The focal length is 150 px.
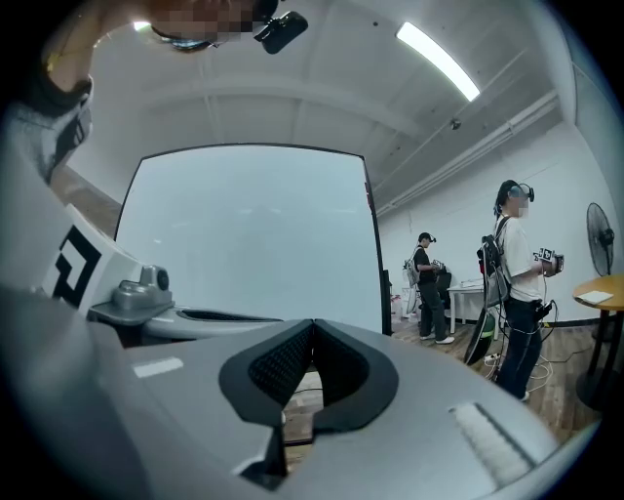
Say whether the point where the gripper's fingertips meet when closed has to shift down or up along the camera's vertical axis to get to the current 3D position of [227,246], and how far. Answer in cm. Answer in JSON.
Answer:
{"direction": "up", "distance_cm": 6.1}

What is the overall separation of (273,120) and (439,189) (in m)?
4.177

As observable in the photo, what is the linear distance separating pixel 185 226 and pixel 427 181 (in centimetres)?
450.3

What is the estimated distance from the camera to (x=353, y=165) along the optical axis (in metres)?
0.669

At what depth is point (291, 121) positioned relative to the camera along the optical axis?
2286 mm

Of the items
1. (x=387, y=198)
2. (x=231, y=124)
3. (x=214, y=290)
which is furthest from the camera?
(x=387, y=198)

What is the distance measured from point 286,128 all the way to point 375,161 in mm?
2230

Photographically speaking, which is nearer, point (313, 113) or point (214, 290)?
point (214, 290)

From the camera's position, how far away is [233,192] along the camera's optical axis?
53.2 centimetres

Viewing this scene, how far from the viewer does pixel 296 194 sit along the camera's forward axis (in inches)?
22.90

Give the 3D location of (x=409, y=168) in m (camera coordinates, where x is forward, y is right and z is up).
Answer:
(3.085, 2.424, 2.034)

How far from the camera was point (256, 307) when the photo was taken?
0.472 m

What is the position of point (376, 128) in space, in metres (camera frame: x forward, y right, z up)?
(2.345, 1.255, 2.414)

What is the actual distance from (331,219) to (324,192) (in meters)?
0.124

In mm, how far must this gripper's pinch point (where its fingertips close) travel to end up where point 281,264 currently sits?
428

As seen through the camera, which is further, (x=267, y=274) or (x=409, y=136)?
(x=409, y=136)

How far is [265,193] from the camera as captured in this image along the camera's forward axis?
557 mm

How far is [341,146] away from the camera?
2.873m

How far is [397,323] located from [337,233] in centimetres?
354.4

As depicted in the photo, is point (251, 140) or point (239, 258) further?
point (251, 140)

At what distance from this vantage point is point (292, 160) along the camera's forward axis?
0.609 metres

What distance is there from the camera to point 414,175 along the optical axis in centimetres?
321.5

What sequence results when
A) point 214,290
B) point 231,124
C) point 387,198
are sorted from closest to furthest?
point 214,290
point 231,124
point 387,198

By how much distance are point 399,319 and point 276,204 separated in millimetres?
3964

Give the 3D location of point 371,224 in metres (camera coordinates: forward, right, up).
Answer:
(0.619, 0.254, 0.108)

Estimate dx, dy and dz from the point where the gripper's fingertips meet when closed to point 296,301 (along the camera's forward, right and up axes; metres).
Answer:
(0.399, -0.055, -0.134)

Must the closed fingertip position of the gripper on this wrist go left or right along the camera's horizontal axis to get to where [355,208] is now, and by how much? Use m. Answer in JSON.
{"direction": "right", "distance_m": 0.187}
